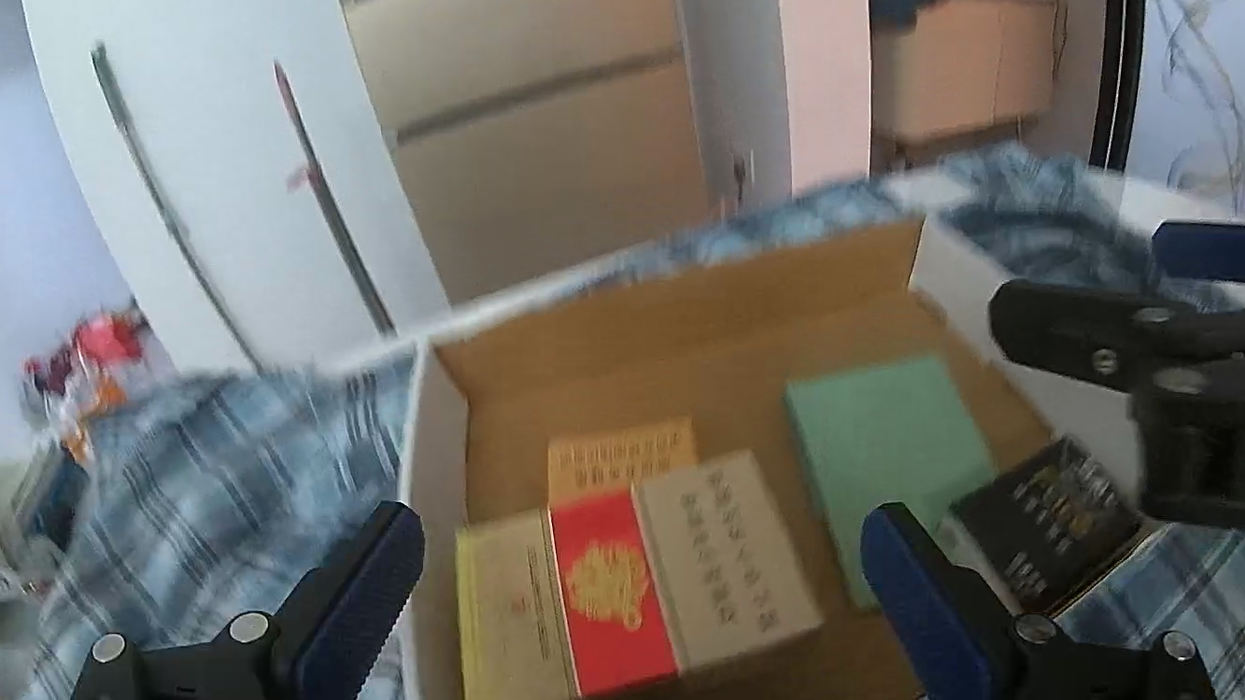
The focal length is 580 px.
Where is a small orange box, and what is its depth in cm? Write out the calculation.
Pixel: (626, 459)
Endpoints: (547, 475), (695, 437)
Apparent size = √((695 − 547)² + (475 − 437)²) = 153 px
True size ≈ 5.2 cm
Distance from the camera = focal length × true size / apparent size = 580 × 5.2 / 153 = 19.7 cm
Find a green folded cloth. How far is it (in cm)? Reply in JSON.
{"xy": [892, 464], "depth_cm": 19.1}
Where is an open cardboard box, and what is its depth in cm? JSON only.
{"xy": [430, 464], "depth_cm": 19.3}
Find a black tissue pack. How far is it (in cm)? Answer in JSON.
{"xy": [1051, 529], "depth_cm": 13.8}
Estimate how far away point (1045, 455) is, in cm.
16.0
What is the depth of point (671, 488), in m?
0.153
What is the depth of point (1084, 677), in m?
0.051
